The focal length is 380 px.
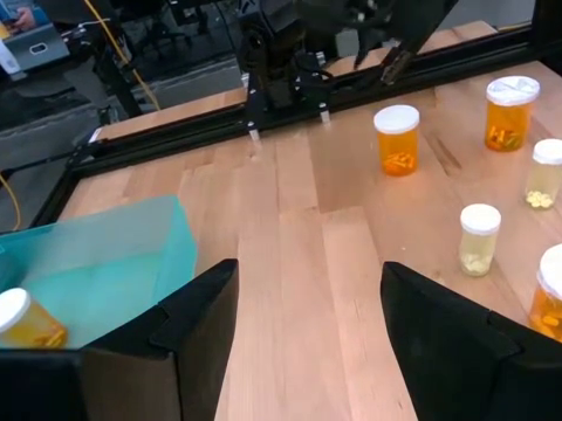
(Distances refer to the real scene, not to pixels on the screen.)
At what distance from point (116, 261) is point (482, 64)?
1.808ft

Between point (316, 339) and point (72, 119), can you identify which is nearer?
point (316, 339)

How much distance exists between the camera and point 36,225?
53.9 centimetres

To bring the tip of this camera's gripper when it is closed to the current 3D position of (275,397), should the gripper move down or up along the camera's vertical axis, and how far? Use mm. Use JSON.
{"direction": "down", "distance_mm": 123}

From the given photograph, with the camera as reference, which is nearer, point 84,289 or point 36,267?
point 84,289

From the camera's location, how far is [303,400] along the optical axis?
0.280 metres

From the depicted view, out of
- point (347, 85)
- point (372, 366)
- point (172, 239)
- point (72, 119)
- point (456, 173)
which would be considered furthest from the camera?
point (72, 119)

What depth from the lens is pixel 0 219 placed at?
2.431 metres

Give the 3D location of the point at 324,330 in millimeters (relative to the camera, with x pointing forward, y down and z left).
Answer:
(317, 101, -37)

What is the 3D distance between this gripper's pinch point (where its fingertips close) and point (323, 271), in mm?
256

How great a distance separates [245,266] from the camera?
39.3 cm

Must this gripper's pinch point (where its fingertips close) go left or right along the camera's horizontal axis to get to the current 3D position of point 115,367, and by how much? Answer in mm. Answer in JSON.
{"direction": "left", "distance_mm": 28}

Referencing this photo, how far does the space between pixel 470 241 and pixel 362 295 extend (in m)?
0.098

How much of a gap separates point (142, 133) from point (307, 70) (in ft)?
0.976

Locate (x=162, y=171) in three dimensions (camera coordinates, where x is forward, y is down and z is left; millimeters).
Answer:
(576, -60, 181)

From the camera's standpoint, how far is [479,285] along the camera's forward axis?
0.309m

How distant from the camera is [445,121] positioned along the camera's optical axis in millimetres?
479

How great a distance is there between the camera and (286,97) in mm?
545

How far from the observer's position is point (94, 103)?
2.454m

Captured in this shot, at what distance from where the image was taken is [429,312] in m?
0.077

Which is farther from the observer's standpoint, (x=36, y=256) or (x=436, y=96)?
(x=436, y=96)

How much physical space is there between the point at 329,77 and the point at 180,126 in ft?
0.830

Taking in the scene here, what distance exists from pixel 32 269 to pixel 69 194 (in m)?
0.171

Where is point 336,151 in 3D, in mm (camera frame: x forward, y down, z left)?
(493, -76, -72)

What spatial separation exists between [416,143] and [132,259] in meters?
0.347

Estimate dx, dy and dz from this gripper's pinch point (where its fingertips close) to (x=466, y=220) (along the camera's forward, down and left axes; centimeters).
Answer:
(17.4, -1.3, -13.0)

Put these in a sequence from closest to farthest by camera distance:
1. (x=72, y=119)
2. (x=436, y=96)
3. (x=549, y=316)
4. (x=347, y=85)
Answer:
(x=549, y=316)
(x=436, y=96)
(x=347, y=85)
(x=72, y=119)
